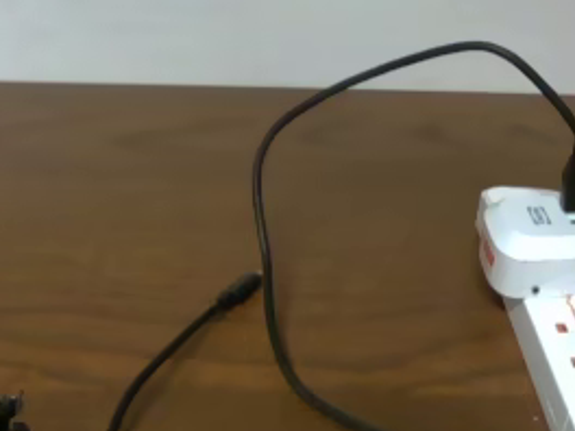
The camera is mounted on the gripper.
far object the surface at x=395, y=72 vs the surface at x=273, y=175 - the surface at x=395, y=72
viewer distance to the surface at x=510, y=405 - 0.31 meters
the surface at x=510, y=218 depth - 0.34 meters
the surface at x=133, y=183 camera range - 0.48 meters
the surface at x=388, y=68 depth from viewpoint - 0.59 meters
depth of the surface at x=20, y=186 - 0.48 meters
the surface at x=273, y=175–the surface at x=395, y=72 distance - 0.18 meters
